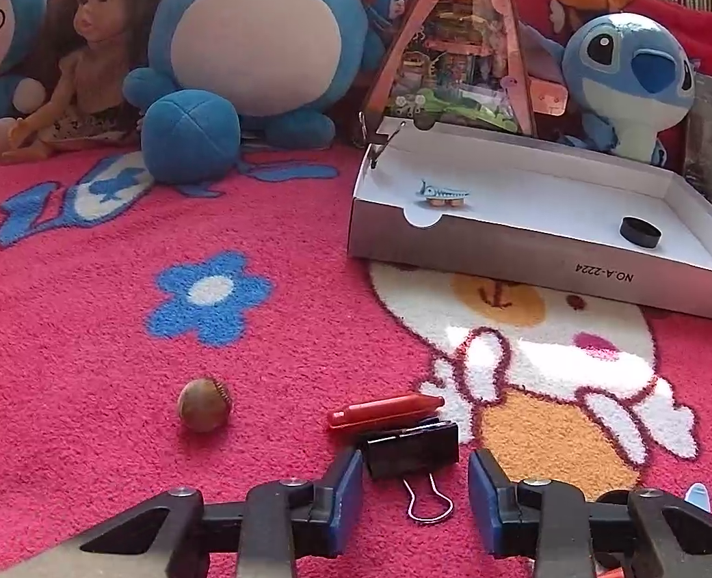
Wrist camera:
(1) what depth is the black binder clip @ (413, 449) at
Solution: 16.7 centimeters
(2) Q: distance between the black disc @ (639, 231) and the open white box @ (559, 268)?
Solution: 13.2 centimeters
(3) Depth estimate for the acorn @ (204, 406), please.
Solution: 17.4 centimeters
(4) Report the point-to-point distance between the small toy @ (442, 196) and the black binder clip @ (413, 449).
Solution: 22.5 centimeters
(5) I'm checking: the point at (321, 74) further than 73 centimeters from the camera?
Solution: no
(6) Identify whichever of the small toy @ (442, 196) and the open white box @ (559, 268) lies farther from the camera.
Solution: the small toy
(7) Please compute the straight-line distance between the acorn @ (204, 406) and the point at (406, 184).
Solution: 26.2 centimeters
